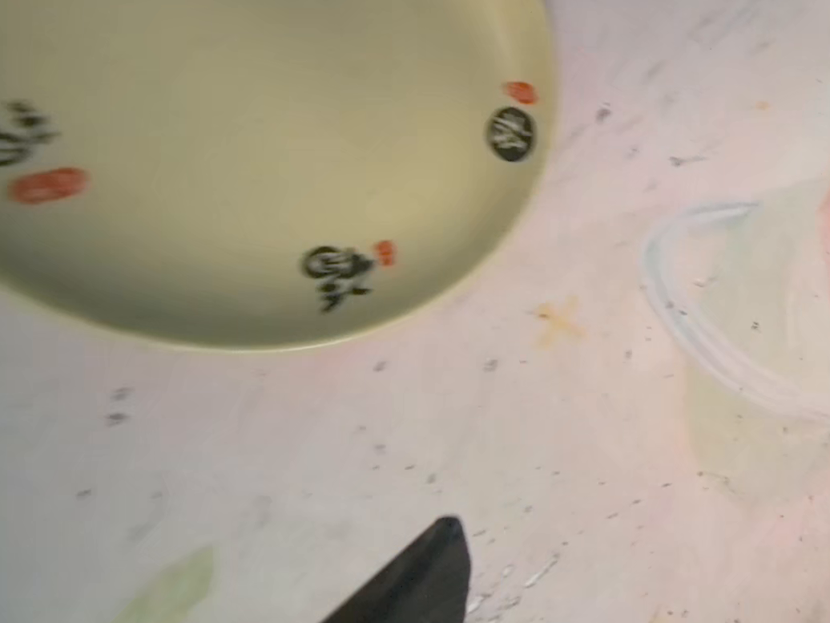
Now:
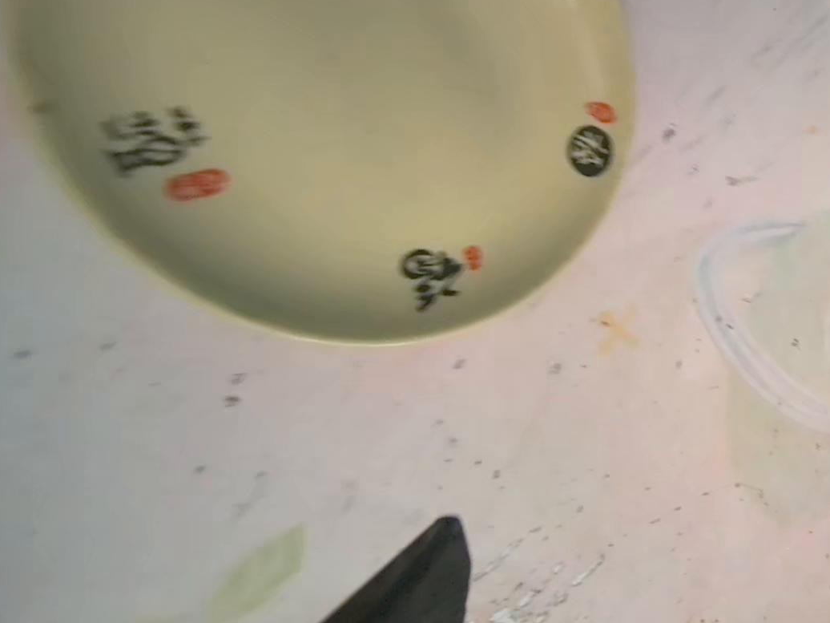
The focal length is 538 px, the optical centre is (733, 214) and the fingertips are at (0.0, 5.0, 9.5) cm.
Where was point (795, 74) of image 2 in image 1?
[740, 47]
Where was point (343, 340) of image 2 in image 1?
[239, 347]
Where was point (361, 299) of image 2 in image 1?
[256, 303]
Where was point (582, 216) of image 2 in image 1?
[505, 204]
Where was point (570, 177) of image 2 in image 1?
[490, 163]
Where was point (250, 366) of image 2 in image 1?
[133, 380]
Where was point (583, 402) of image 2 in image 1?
[524, 399]
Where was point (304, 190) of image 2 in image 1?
[179, 188]
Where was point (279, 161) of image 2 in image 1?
[143, 158]
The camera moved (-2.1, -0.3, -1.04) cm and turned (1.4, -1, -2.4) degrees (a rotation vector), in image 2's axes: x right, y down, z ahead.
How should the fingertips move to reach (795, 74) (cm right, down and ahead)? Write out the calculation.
Match in image 1: (740, 47)
Lens distortion: small
Without the rotation = (740, 47) rotated by (-1.4, 1, 2.4) degrees = (756, 62)
Disparity in x = 756 - 795 = -39 px
Pixels from centre = 756 - 733 = 23 px
Depth = (focal length × move right - pixels from centre × move ahead) / disparity = (538 × (-2.1) - 23 × (-1.04)) / (-39) = (-1129.8 - (-23.92)) / (-39) = -1105.88 / (-39) = 28.4 cm
Right of the camera ≈ 3.3 cm
Down from the camera ≈ -6.9 cm
From the fingertips = (right, down, depth) - fingertips = (3.3, -6.9, 28.4) - (0.0, 5.0, 9.5) = (3.3, -11.9, 18.9) cm
Between the fingers? no
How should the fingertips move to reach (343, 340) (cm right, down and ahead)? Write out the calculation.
Match in image 1: (239, 347)
Lens distortion: small
Without the rotation = (239, 347) rotated by (-1.4, 1, 2.4) degrees = (248, 338)
Disparity in x = 248 - 343 = -95 px
Pixels from centre = 248 - 733 = -485 px
Depth = (focal length × move right - pixels from centre × move ahead) / disparity = (538 × (-2.1) - (-485) × (-1.04)) / (-95) = (-1129.8 - 504.4) / (-95) = -1634.2 / (-95) = 17.2 cm
Right of the camera ≈ -12.4 cm
Down from the camera ≈ 3.7 cm
From the fingertips = (right, down, depth) - fingertips = (-12.4, 3.7, 17.2) - (0.0, 5.0, 9.5) = (-12.4, -1.3, 7.7) cm
Between the fingers? no
